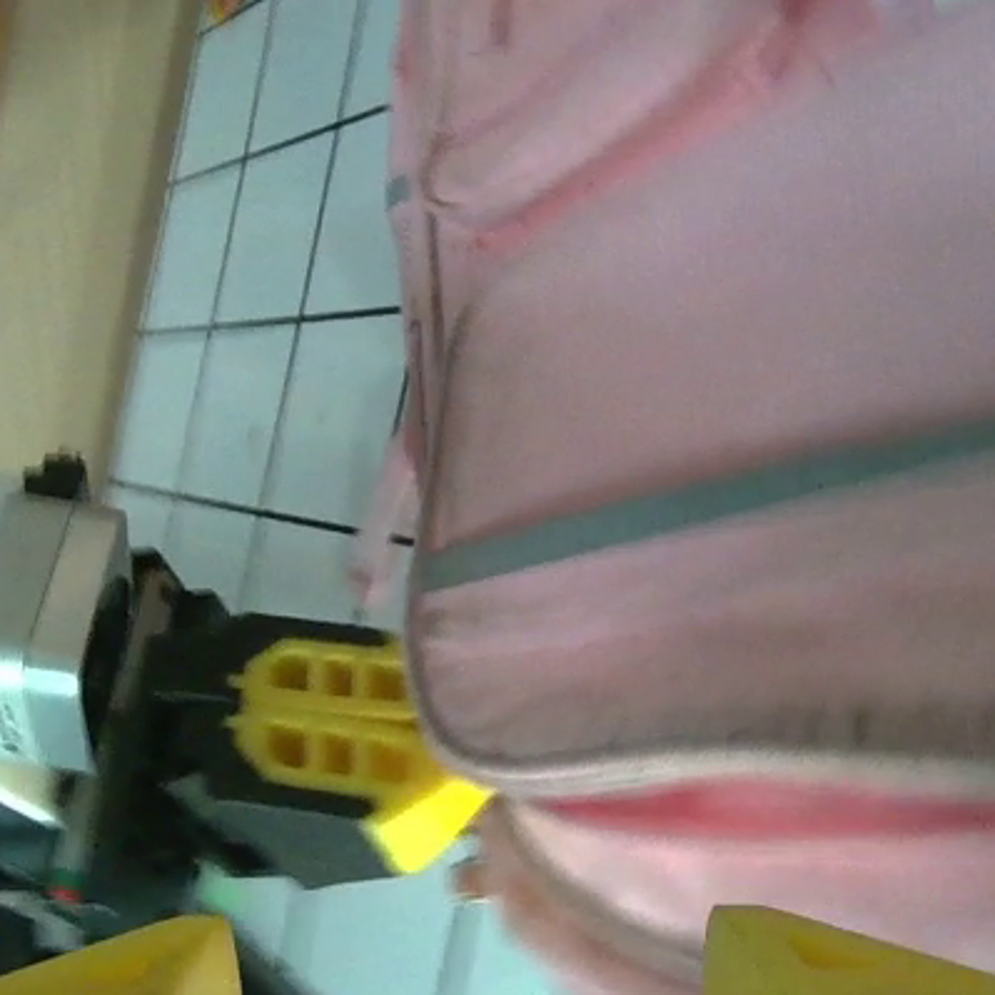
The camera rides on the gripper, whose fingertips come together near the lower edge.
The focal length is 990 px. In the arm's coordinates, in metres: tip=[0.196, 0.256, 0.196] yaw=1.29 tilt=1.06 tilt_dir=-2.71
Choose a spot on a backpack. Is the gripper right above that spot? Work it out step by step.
Backpack: pixel (844, 367)
Going straight down, the gripper lands at: (953, 912)
Gap right in the image: about 0.000 m
Gap up in the image: about 0.094 m
Image right, in the arm's axes = (cos(yaw), sin(yaw)) = (cos(1.29), sin(1.29)) = (0.277, 0.961)
Image up, in the arm's axes = (-sin(yaw), cos(yaw)) = (-0.961, 0.277)
Move = gap right * image right + gap up * image up = 0.000 * (0.277, 0.961) + 0.094 * (-0.961, 0.277) = (-0.090, 0.026) m
Target = tip + move = (0.196, 0.256) + (-0.090, 0.026) = (0.106, 0.282) m
Distance to move = sqrt((-0.090)^2 + 0.026^2) = 0.094 m
Lined up (within 0.02 m)? 0.094 >= 0.02, so no
